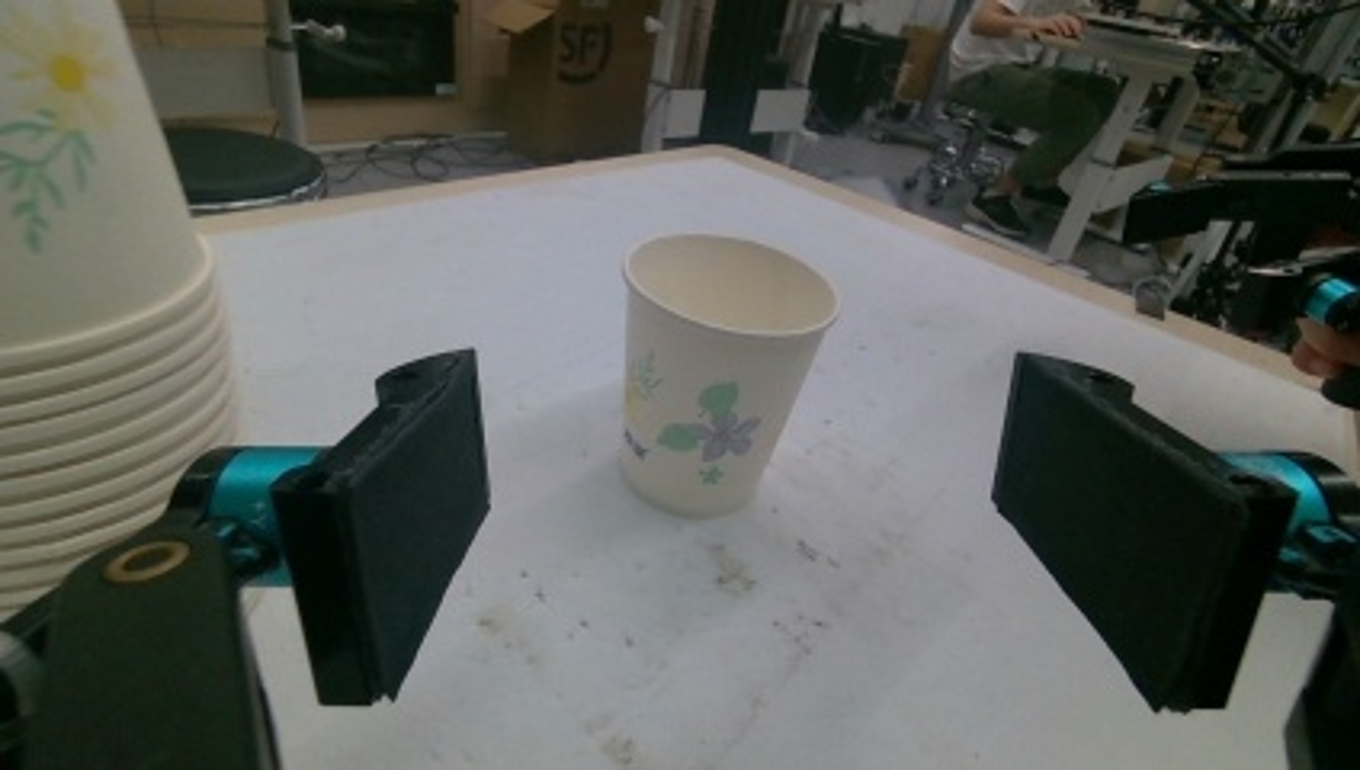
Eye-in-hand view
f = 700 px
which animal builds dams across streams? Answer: the beaver
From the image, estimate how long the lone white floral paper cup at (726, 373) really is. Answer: 9.7 cm
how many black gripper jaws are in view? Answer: two
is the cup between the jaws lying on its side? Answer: no, it's upright
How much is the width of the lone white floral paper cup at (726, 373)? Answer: 5.7 cm
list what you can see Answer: A floral paper cup on a white tabletop, a stack of similar cups, two black gripper jaws, a black round stool, a cardboard box, cables on the floor, a seated person at a desk and some robot hardware.
